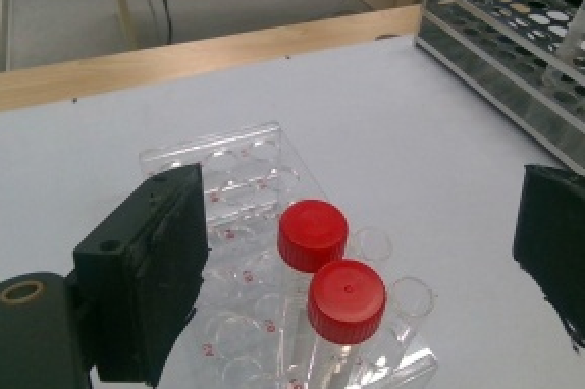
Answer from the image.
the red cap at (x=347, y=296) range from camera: 11.7 centimetres.
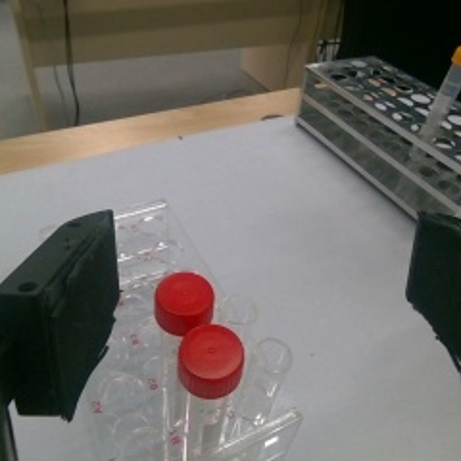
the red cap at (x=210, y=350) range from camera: 12.8 centimetres.
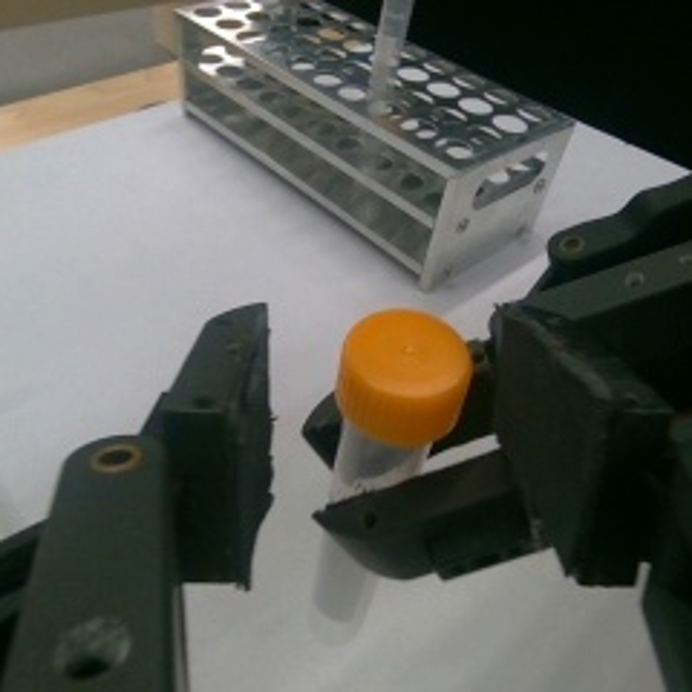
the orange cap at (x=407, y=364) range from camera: 9.9 centimetres.
